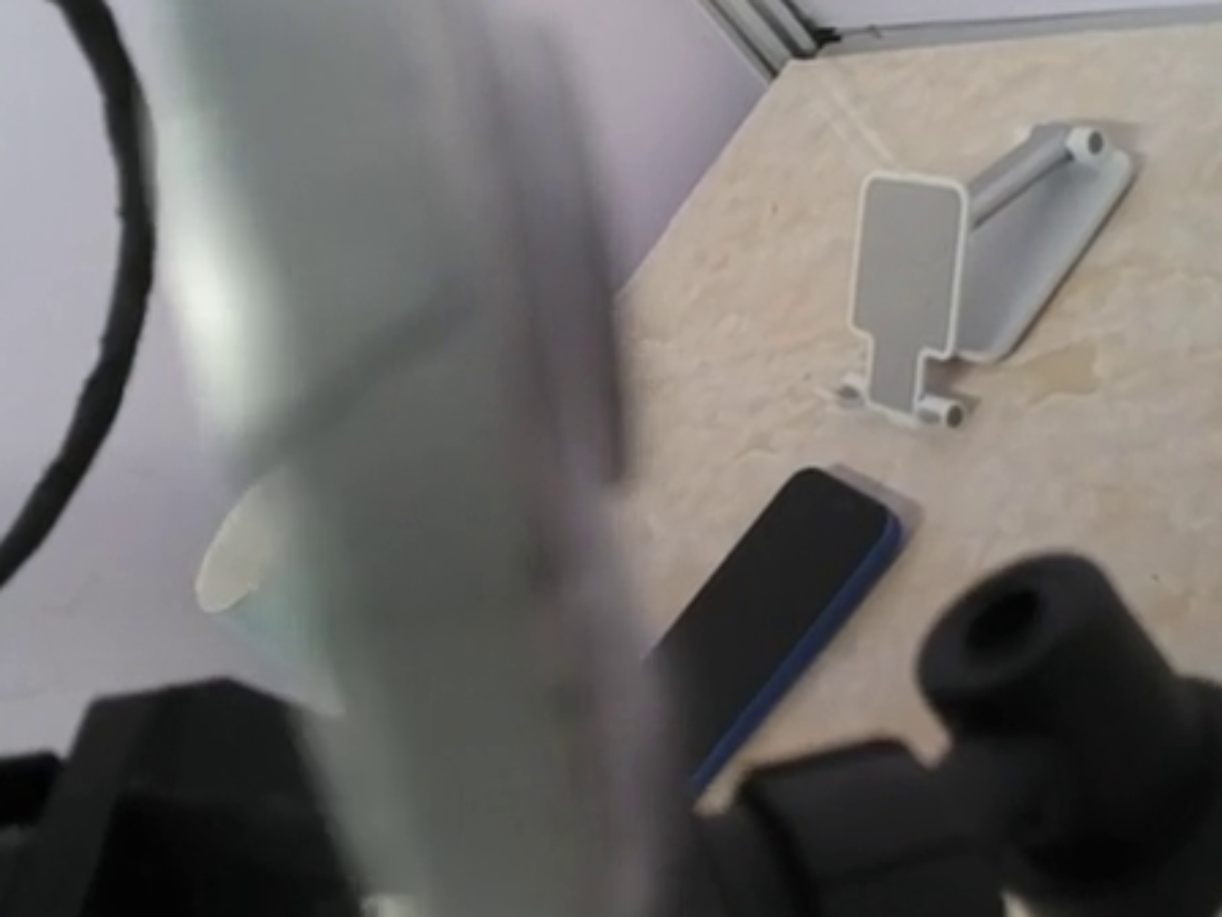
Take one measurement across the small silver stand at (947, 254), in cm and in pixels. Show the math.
Real span ≈ 14.1 cm
Opposite edges: (843, 400), (1040, 126)
Span in the image = √((1040 − 843)² + (400 − 126)²) = 337 px
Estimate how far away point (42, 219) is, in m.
0.644
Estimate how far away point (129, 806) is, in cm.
14.8
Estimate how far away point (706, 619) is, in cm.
54.3
